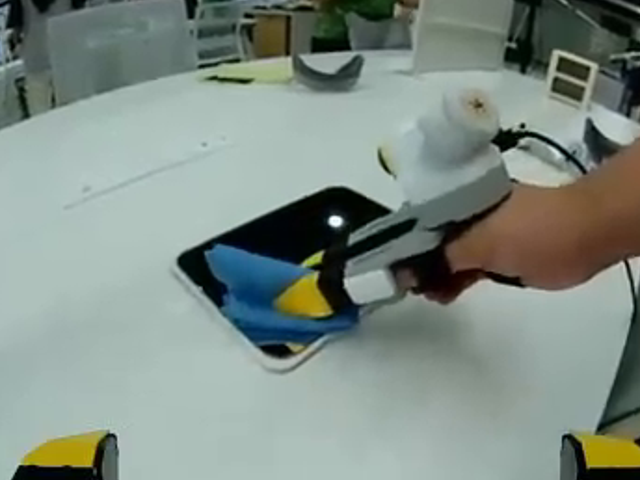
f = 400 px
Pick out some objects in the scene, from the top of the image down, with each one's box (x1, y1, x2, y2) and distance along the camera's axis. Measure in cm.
- white chair: [193, 0, 244, 67], 263.0 cm
- white chair: [547, 50, 599, 108], 116.4 cm
- gray curved object: [292, 54, 365, 93], 85.4 cm
- yellow paper: [205, 58, 292, 84], 101.0 cm
- black tablet: [177, 188, 391, 359], 40.6 cm

